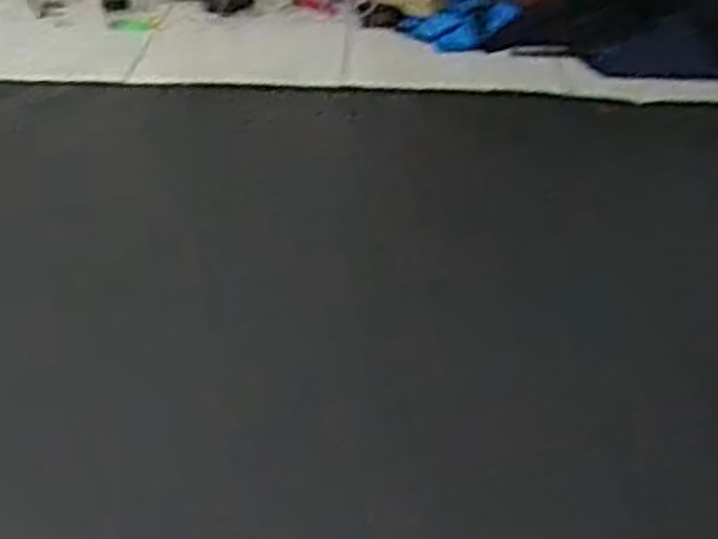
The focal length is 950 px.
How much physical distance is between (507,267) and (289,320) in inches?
15.32

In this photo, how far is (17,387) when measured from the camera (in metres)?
1.635

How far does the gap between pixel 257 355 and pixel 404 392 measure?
26.4 cm

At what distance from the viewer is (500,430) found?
167.3cm

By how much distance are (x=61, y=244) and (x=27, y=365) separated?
0.219m

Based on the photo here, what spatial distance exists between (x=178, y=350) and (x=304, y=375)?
229mm

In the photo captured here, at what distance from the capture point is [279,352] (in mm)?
1672

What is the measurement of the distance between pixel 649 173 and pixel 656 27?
0.927ft

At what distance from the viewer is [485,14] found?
70.36 inches

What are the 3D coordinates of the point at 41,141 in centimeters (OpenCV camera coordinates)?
(-56.1, -22.7, 165.6)

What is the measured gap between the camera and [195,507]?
160.7cm

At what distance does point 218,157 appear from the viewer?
1672mm

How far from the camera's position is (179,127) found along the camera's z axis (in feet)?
5.433

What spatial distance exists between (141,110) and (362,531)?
811 mm

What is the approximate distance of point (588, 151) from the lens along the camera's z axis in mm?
1675

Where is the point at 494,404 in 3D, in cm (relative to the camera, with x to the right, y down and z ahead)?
(23.3, 23.3, 167.0)

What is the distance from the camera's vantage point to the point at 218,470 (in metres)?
1.663

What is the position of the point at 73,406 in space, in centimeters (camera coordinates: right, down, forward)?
(-49.9, 23.9, 165.3)
